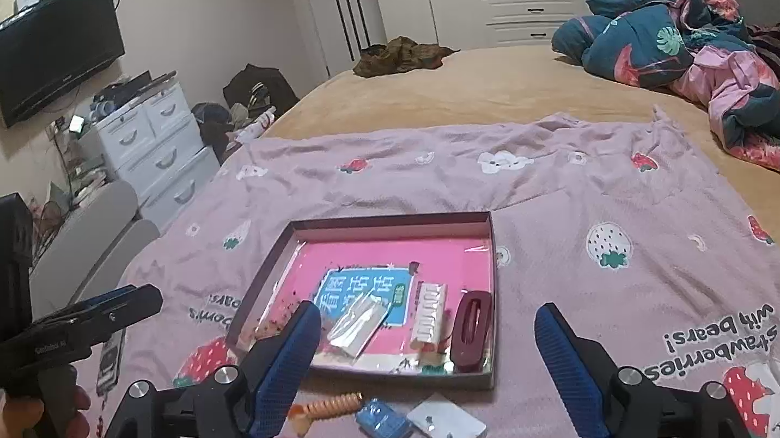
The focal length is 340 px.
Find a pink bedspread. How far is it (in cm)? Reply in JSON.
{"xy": [622, 212], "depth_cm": 41.0}
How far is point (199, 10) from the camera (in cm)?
155.9
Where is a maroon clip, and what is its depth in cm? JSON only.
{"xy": [472, 326], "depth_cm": 32.1}
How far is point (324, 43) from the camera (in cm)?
297.3
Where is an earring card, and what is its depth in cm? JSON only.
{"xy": [448, 424], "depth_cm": 25.2}
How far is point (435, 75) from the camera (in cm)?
119.0
